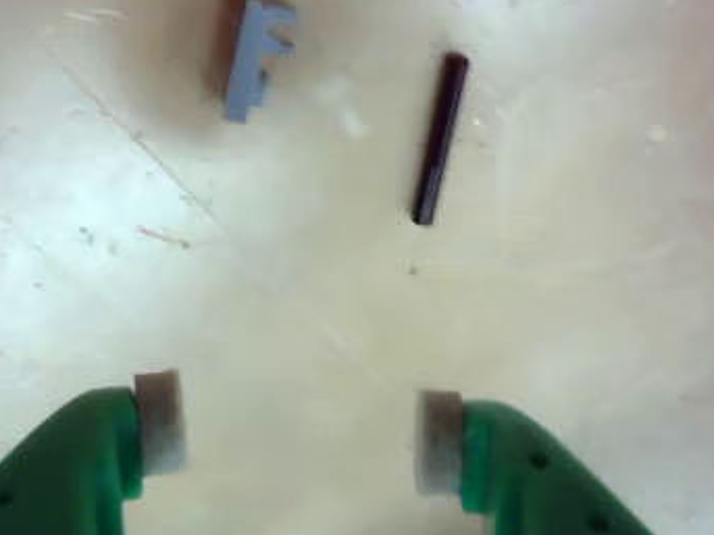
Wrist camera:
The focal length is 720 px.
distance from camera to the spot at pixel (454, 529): 22.8 cm.
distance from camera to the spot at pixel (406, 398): 20.5 cm.
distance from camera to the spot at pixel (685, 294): 20.3 cm.
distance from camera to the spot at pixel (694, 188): 19.0 cm.
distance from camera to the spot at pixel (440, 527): 22.6 cm.
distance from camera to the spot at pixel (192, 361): 19.3 cm.
